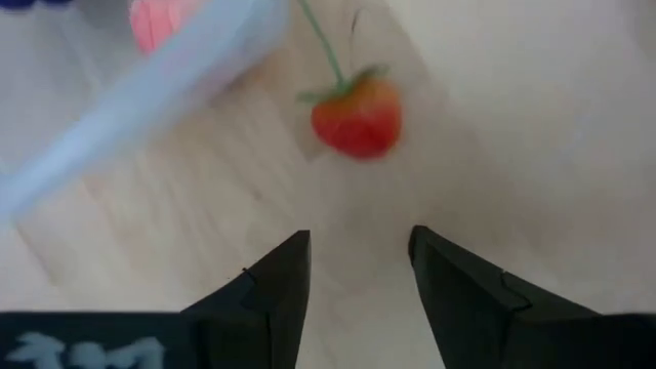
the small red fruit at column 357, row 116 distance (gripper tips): 4 cm.
